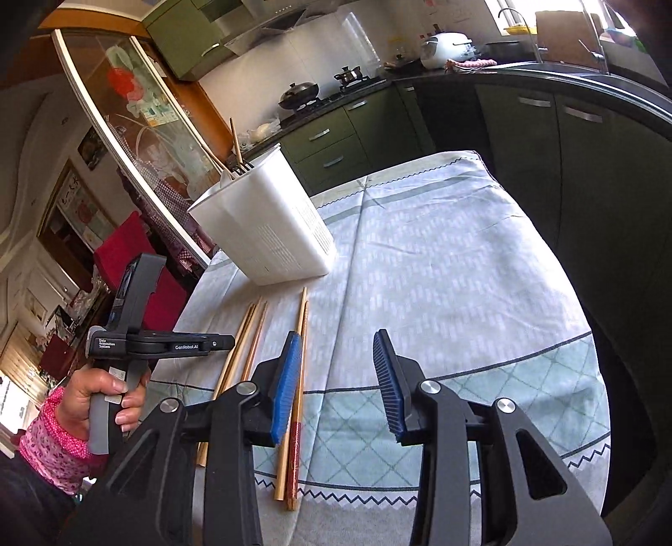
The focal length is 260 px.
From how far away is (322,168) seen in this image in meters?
1.707

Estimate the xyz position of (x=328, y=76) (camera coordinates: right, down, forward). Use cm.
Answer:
(-4.7, -167.0, 167.4)

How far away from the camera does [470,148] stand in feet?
3.307

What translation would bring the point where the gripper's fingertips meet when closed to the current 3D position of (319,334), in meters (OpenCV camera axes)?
(-0.016, 0.022, 0.135)

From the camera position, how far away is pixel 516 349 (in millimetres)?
154

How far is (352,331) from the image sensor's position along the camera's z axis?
244 mm

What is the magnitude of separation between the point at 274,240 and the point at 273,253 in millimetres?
23

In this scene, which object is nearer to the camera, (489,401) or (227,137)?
(489,401)

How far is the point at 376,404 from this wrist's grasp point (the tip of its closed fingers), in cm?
8.8

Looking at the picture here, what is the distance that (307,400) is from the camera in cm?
21.4

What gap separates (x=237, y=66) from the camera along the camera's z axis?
1515 millimetres

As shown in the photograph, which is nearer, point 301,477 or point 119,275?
point 301,477

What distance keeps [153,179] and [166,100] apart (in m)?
0.786

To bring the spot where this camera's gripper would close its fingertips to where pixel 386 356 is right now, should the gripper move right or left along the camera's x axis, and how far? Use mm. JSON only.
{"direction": "right", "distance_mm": 20}

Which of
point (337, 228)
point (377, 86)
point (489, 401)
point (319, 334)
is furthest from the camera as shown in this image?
point (377, 86)

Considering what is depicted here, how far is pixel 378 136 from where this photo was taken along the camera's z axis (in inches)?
62.39

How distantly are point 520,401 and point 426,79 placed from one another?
1.376 meters

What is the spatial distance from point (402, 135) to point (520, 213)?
166.3cm

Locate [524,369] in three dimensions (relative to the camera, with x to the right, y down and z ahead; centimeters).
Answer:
(13.7, 6.7, 14.1)

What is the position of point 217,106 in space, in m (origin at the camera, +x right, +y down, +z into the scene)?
(-1.007, -1.476, 1.712)

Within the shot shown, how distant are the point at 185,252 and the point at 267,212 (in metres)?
1.315

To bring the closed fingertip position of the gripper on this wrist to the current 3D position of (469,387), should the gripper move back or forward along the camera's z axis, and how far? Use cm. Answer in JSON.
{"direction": "forward", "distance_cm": 2.7}

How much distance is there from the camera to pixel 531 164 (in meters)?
0.635

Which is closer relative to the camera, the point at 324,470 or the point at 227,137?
the point at 324,470

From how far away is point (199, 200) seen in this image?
0.313 metres

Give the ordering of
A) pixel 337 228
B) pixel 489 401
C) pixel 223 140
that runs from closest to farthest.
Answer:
1. pixel 489 401
2. pixel 337 228
3. pixel 223 140

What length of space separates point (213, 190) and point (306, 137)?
4.807 ft
